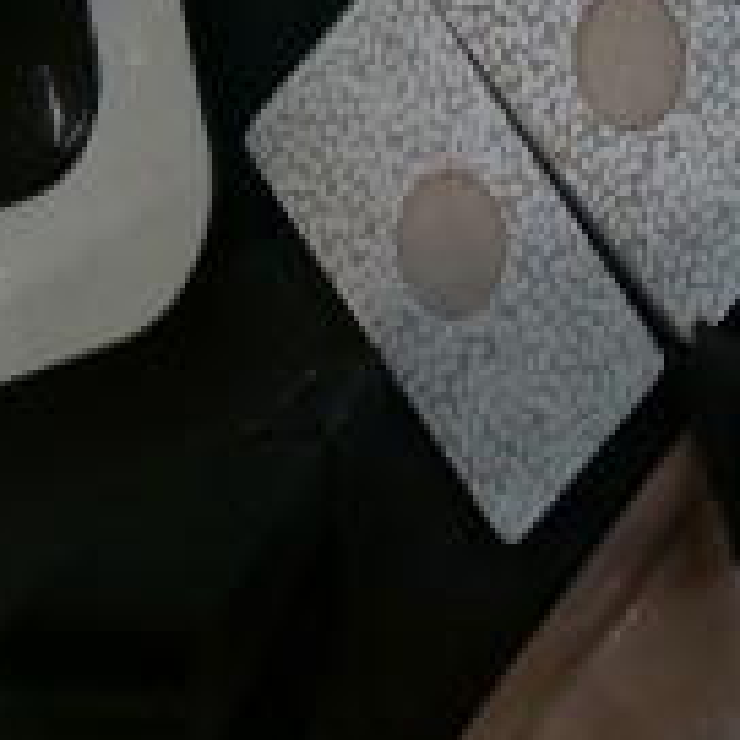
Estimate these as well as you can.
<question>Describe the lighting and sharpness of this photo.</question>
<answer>The photo is dimly lit and rather blurry.</answer>
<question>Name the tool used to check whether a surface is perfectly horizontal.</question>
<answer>A spirit level</answer>
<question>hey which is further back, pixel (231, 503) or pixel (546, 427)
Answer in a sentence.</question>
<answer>When pixel (231, 503) and pixel (546, 427) are compared by camera distance, the farther is pixel (546, 427).</answer>
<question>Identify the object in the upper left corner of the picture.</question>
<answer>It is a pale, round-cornered rim or frame around a dark, shiny area.</answer>
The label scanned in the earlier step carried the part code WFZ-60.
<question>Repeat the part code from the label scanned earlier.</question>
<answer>WFZ-60</answer>
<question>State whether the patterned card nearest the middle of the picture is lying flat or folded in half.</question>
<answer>Lying flat</answer>
